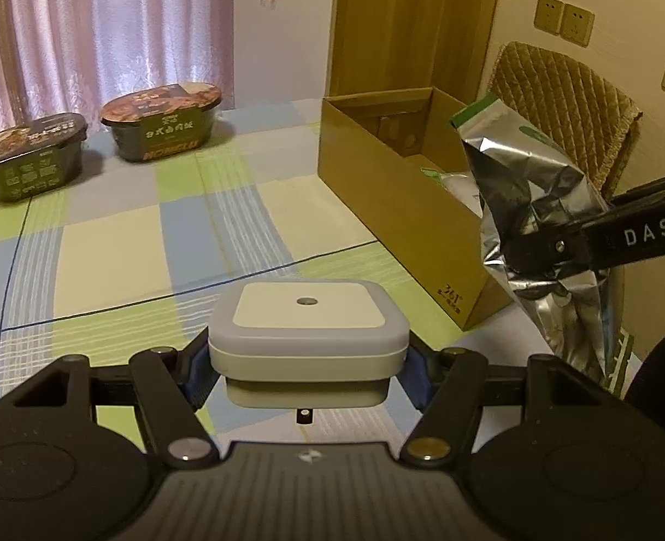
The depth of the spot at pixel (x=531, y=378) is 8.6 cm.
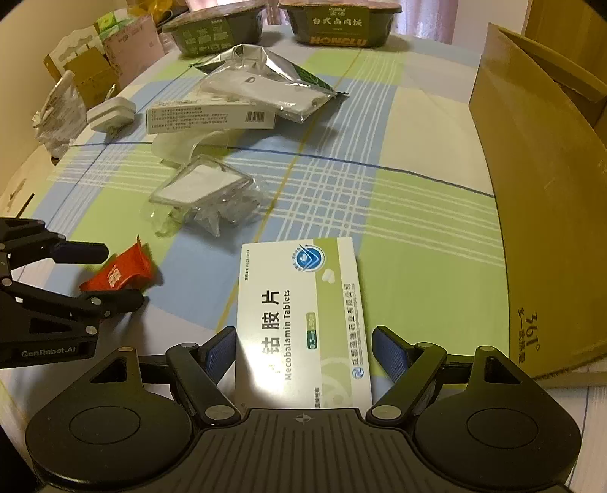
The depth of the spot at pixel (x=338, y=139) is 26.5 cm.
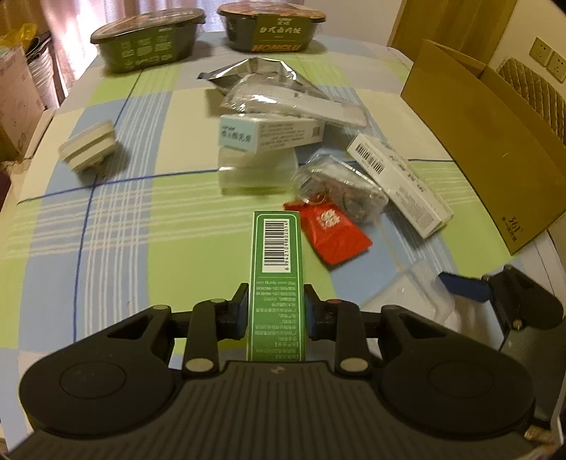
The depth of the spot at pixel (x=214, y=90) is 33.5 cm.
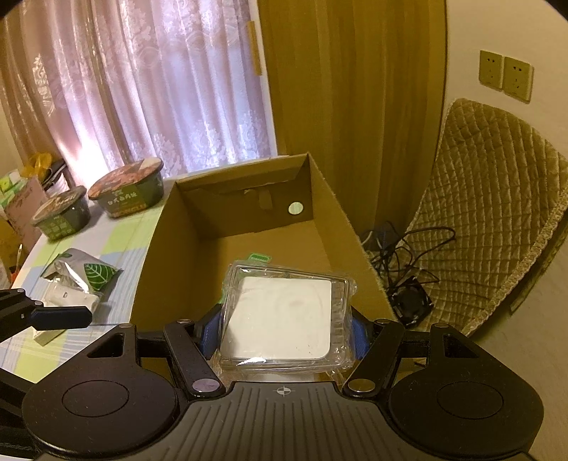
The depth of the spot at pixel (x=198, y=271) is 40.5 cm.
